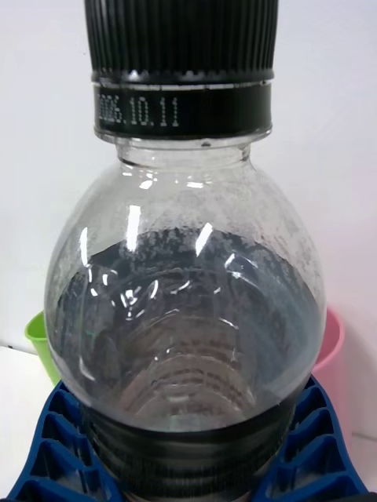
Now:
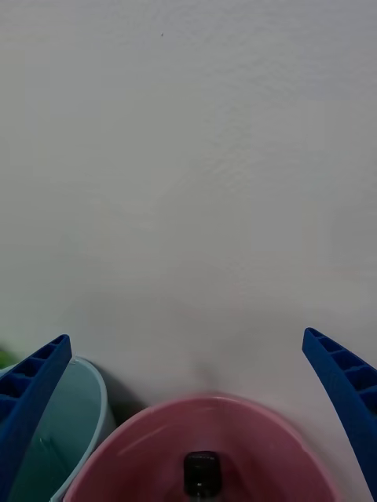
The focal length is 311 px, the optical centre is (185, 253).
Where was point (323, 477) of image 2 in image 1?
[333, 314]
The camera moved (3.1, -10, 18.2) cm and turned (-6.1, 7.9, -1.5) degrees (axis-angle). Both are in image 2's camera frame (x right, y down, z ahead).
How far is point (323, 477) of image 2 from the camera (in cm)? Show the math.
In image 1: (333, 314)
Lens distortion: too large to triangulate
Depth by eye ≈ 18.1 cm
